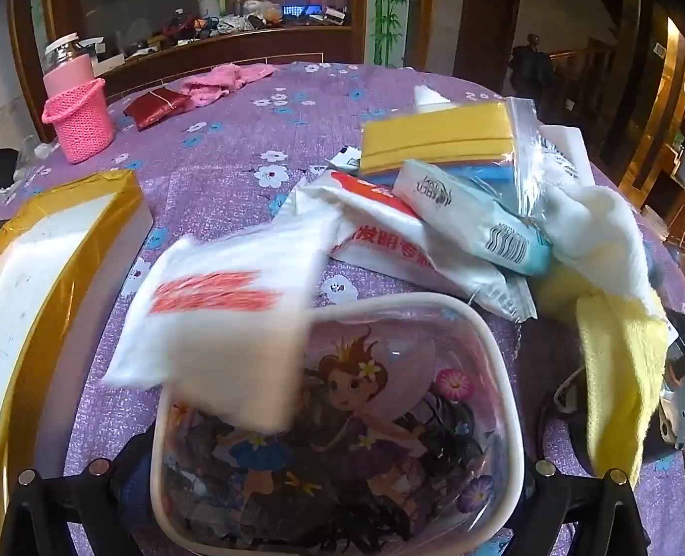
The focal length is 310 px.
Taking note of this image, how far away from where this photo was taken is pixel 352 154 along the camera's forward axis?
20.9cm

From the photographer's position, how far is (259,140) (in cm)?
25.3

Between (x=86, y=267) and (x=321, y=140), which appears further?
(x=321, y=140)

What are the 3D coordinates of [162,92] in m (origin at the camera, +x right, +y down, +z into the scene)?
(-0.265, -0.297, 0.344)

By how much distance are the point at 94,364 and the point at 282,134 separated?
0.806 feet

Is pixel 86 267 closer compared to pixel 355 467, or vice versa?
pixel 355 467

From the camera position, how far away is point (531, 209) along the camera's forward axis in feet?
0.388

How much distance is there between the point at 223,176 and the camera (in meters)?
0.205

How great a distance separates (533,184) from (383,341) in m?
0.108

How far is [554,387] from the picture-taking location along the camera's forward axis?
0.115m

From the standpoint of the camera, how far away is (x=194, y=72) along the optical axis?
82.5 centimetres

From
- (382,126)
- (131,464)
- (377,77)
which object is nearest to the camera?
(131,464)

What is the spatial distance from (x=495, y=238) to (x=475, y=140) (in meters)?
0.063

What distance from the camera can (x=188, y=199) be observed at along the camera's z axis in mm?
185

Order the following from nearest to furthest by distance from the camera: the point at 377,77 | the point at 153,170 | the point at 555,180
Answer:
the point at 555,180, the point at 153,170, the point at 377,77

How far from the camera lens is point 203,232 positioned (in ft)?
0.535

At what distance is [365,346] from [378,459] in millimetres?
33

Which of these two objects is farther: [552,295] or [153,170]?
[153,170]

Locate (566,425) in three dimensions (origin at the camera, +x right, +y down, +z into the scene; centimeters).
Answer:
(10.7, 6.4, 10.1)

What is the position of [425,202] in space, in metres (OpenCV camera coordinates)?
(0.032, -0.029, 0.111)

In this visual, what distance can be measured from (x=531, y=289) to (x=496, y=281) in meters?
0.029

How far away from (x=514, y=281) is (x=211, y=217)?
0.549ft

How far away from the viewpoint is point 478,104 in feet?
0.407
